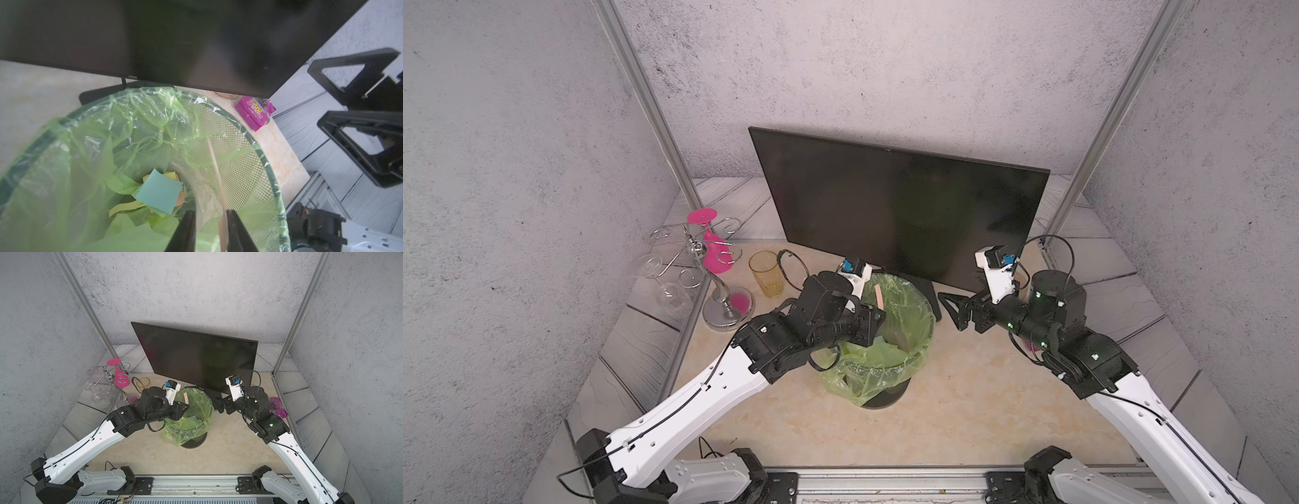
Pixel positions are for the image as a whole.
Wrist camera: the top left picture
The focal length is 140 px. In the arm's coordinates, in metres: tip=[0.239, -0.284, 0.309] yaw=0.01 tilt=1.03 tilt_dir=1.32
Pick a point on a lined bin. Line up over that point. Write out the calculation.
Lined bin: at (258, 148)
Going straight down, the gripper lands at: (160, 213)
Error right in the picture ≈ 0.087 m
Error up in the picture ≈ 0.067 m
Picture right, in the arm's axes = (cos(yaw), sin(yaw)) = (cos(0.01), sin(0.01)) = (1.000, 0.010)
Picture up, in the arm's axes = (-sin(yaw), cos(yaw)) = (-0.010, 1.000)
Move = error right * picture right + error up * picture up = 0.087 * (1.000, 0.010) + 0.067 * (-0.010, 1.000) = (0.086, 0.068) m
Target = tip + move = (0.239, -0.284) + (0.086, 0.068) = (0.325, -0.216) m
Length of the move = sqrt(0.086^2 + 0.068^2) = 0.110 m
Lined up to begin with (within 0.02 m)? 0.110 >= 0.02, so no
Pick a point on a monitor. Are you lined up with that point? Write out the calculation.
Monitor: at (152, 43)
Going straight down, the gripper lands at: (160, 213)
Error right in the picture ≈ -0.063 m
Error up in the picture ≈ 0.192 m
Picture right, in the arm's axes = (cos(yaw), sin(yaw)) = (cos(0.01), sin(0.01)) = (1.000, 0.010)
Picture up, in the arm's axes = (-sin(yaw), cos(yaw)) = (-0.010, 1.000)
Move = error right * picture right + error up * picture up = -0.063 * (1.000, 0.010) + 0.192 * (-0.010, 1.000) = (-0.065, 0.191) m
Target = tip + move = (0.239, -0.284) + (-0.065, 0.191) = (0.174, -0.093) m
Length of the move = sqrt((-0.065)^2 + 0.191^2) = 0.202 m
Lined up (within 0.02 m)? 0.202 >= 0.02, so no
